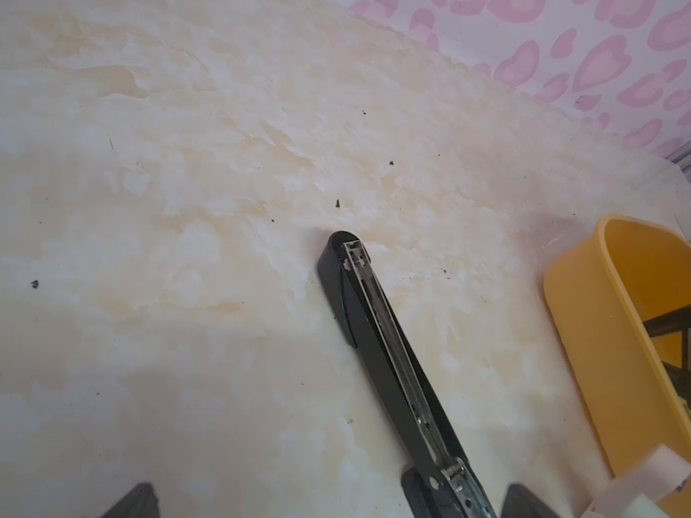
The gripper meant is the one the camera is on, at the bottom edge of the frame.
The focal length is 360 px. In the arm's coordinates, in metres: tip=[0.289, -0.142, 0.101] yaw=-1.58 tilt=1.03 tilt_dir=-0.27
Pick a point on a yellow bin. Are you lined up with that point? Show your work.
Yellow bin: at (610, 293)
Where the gripper would land if lowered straight down: (244, 512)
Gap right in the picture ≈ 0.248 m
Gap up in the picture ≈ 0.131 m
Picture right, in the arm's axes = (cos(yaw), sin(yaw)) = (cos(-1.58), sin(-1.58)) = (-0.009, -1.000)
Picture up, in the arm's axes = (-sin(yaw), cos(yaw)) = (1.000, -0.009)
Move = gap right × picture right + gap up × picture up = 0.248 × (-0.009, -1.000) + 0.131 × (1.000, -0.009) = (0.129, -0.249) m
Goal = tip + move = (0.289, -0.142) + (0.129, -0.249) = (0.418, -0.391) m
Distance to move = √(0.129² + (-0.249)²) = 0.280 m
Lined up (within 0.02 m)? 0.280 ≥ 0.02, so no
